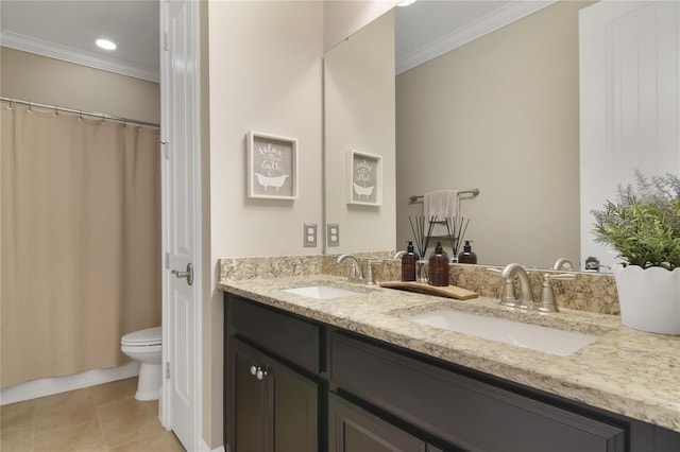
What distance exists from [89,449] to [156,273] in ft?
4.37

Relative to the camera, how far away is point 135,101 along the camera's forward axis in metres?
3.10

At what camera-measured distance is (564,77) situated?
1139 mm

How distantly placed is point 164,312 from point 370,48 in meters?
1.86

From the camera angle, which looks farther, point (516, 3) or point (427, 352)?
point (516, 3)

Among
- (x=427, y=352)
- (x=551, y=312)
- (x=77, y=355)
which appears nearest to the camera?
(x=427, y=352)

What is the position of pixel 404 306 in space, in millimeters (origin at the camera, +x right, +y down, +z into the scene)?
(205, 256, 1161)

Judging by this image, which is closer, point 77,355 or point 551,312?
point 551,312

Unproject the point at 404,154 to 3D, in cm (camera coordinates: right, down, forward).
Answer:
(29, -33, 166)

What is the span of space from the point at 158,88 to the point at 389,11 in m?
2.37

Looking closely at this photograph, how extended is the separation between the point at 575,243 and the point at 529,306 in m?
0.24

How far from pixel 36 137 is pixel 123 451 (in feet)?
6.83

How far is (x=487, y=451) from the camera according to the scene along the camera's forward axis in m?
0.68

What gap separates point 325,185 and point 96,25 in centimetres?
203

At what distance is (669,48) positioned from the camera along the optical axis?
926 millimetres

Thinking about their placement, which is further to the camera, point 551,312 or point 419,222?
point 419,222

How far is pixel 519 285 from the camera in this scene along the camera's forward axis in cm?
118

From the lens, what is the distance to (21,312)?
7.93 feet

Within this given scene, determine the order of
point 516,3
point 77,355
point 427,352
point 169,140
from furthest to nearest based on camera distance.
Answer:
point 77,355 → point 169,140 → point 516,3 → point 427,352

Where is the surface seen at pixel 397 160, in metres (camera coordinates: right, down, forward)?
(0.27, -0.30, 1.69)

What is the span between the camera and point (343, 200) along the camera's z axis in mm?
1982

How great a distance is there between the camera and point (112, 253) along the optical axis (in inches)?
108

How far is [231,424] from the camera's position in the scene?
1601 millimetres
